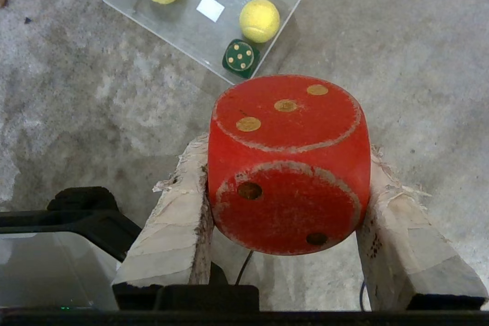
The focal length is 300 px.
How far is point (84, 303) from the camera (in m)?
0.35
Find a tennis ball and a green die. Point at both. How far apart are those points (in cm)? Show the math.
Tennis ball: at (259, 14), depth ≈ 46.9 cm
Green die: at (241, 55), depth ≈ 48.5 cm
Difference across the image ≈ 6.8 cm
Depth difference = 48.5 - 46.9 = 1.6 cm
Total distance = √(difference across the image² + depth difference²) = √(6.8² + 1.6²) = 7.0 cm
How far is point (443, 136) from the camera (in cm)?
54.3
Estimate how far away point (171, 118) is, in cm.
56.1
